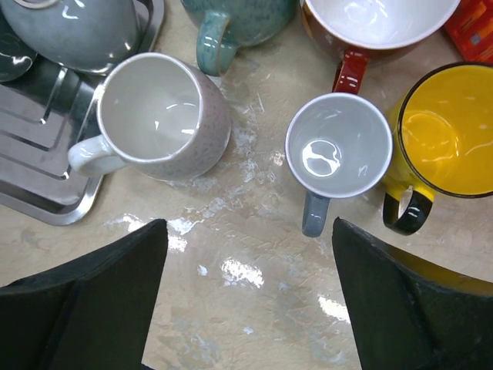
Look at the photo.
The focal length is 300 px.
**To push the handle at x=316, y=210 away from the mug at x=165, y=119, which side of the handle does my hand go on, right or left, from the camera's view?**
left

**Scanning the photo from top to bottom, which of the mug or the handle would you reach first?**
the mug

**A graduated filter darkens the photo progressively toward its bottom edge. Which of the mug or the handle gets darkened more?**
the handle

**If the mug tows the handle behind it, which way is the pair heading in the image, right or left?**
left

